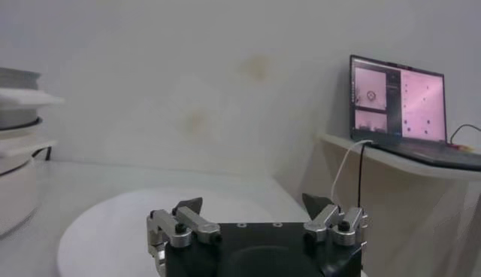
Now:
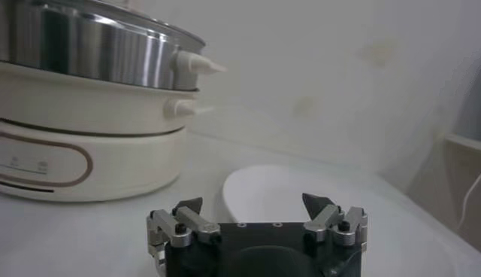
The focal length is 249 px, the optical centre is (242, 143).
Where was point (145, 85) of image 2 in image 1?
out of view
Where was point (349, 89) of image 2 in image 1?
[234, 102]
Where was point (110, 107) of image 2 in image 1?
out of view
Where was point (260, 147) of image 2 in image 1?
[154, 167]
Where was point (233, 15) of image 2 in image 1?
[105, 34]
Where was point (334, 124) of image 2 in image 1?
[224, 136]
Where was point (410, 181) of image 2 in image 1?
[300, 179]
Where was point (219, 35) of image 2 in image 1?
[92, 55]
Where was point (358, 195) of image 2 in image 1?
[235, 205]
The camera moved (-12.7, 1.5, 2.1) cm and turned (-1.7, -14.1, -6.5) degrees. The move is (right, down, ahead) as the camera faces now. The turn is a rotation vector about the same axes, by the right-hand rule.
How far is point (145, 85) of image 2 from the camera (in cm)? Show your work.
Same point in image 1: out of view, so can't triangulate
Depth ≈ 28.5 cm
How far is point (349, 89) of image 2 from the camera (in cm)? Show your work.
Same point in image 1: (234, 102)
Lens distortion: small
With the camera's turn undone = (234, 102) rotated by (1.7, 14.1, 6.5) degrees = (301, 96)
Disparity in x = 301 - 349 = -48 px
Pixels from centre = 301 - 242 = 59 px
Depth = (focal length × move right - pixels from centre × move ahead) / disparity = (249 × (-12.7) - 59 × 2.1) / (-48) = (-3162.3 - 123.9) / (-48) = -3286.2 / (-48) = 68.5 cm
